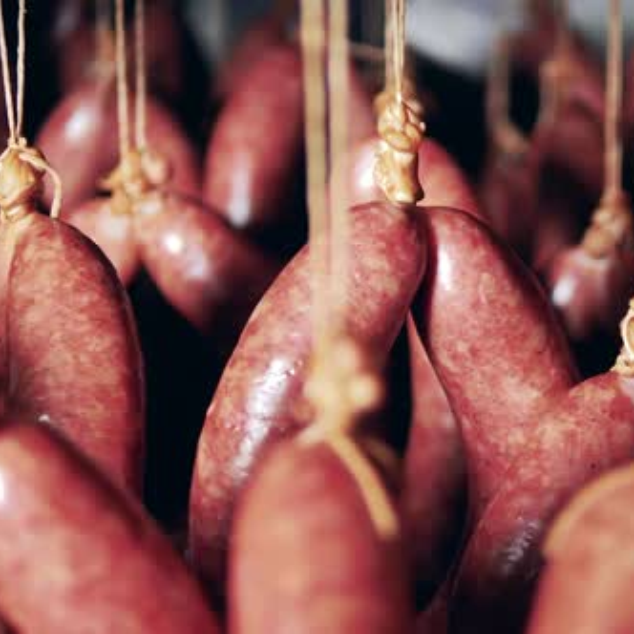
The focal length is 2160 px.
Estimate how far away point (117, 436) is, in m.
0.663
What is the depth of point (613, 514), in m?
0.544
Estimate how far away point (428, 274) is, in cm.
68.9
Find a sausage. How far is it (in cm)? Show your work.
Position in the image: (285, 363)
Opposite edges: (190, 558), (403, 211)
Apparent size = √((403 - 190)² + (558 - 211)²) = 407 px
Physical size ≈ 12.5 cm
Depth = focal length × physical size / apparent size = 2160 × 12.5 / 407 = 66.3 cm
